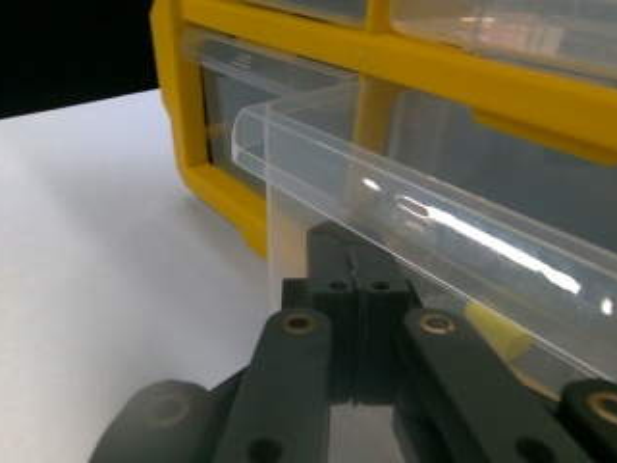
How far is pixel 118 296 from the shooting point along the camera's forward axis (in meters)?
0.198

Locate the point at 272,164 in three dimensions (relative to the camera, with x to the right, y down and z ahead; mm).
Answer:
(-8, -15, 97)

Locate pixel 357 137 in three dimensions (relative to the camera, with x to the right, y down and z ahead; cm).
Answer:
(1.7, -3.3, 14.6)

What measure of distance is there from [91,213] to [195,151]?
7.4 centimetres

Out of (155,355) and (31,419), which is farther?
(155,355)

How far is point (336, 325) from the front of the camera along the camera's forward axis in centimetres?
7.7

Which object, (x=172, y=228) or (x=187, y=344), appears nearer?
(x=187, y=344)

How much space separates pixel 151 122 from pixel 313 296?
1.131 feet

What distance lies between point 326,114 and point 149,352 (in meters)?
0.119

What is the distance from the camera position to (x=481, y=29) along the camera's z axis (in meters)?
0.122

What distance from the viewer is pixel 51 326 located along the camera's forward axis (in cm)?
18.1

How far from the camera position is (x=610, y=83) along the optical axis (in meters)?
0.099

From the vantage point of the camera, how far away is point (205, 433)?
0.172 feet

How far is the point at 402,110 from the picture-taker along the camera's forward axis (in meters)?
0.147

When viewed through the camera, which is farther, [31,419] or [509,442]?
[31,419]

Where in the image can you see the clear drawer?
[434,222]

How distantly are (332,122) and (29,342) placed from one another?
0.154 m

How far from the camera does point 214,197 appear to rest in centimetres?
24.0
